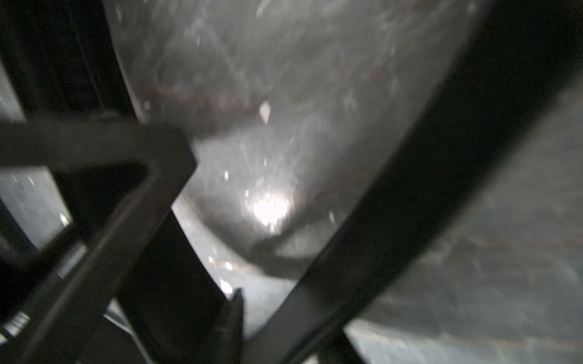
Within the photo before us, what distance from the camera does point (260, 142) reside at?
0.261ft

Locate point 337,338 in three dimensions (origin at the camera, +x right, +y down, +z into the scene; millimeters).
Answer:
(21, 54, 76)

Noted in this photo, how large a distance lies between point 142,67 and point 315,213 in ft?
0.304

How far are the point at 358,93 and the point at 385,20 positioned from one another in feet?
0.056

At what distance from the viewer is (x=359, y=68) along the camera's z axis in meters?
0.059

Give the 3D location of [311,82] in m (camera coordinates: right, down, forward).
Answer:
(0.010, -0.030, 0.065)

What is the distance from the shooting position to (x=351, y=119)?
0.065 m

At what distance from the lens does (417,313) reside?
3.18 inches

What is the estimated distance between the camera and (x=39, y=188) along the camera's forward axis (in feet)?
0.544

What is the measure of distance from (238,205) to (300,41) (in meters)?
0.065

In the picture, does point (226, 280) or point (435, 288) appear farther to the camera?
point (226, 280)

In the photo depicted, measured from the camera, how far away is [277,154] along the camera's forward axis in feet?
0.258

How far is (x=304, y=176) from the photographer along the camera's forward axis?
0.078 m

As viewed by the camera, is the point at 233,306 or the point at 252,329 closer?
the point at 233,306

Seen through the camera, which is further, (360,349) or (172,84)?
(172,84)

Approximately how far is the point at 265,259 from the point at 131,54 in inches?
4.09

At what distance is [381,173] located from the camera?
0.067 meters
